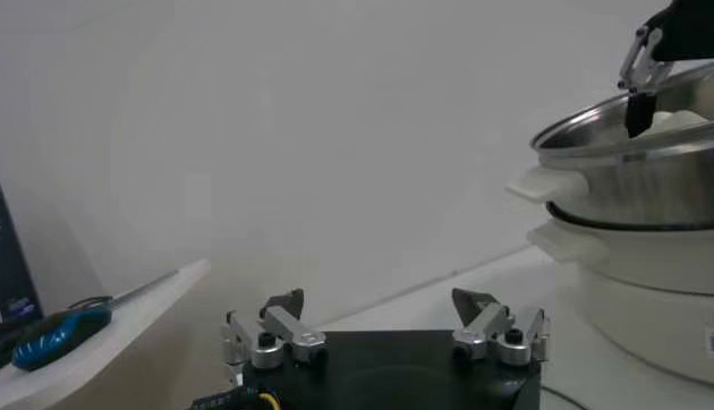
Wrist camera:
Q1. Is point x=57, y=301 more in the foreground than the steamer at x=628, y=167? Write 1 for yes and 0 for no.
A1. 0

